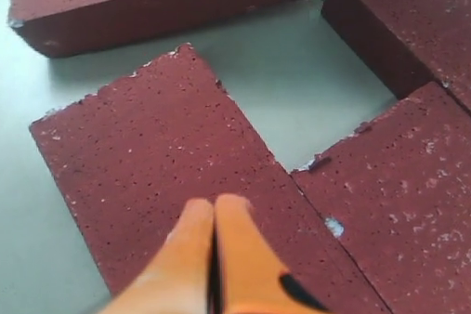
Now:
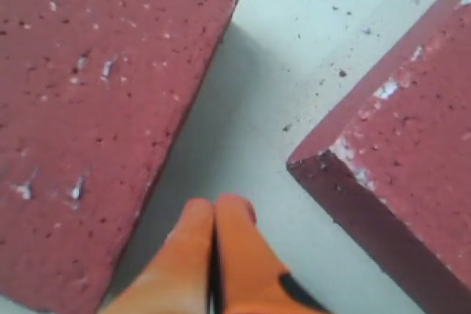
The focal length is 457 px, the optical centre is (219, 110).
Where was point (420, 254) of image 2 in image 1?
[366, 15]
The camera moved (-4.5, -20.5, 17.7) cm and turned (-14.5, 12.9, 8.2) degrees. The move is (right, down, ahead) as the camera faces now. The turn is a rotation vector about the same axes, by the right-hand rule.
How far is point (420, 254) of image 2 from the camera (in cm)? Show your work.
In image 1: (366, 15)
Lens distortion: small
With the camera's turn undone = (366, 15) rotated by (14.5, -12.9, -8.2) degrees = (243, -122)
Disparity in y = -122 - 254 = -376 px
Pixels from centre = -122 - 110 = -232 px
Depth = (focal length * move down - pixels from centre * move ahead) / disparity = (457 * (-20.5) - (-232) * 17.7) / (-376) = (-9368.5 - (-4106.4)) / (-376) = -5262.1 / (-376) = 14.0 cm
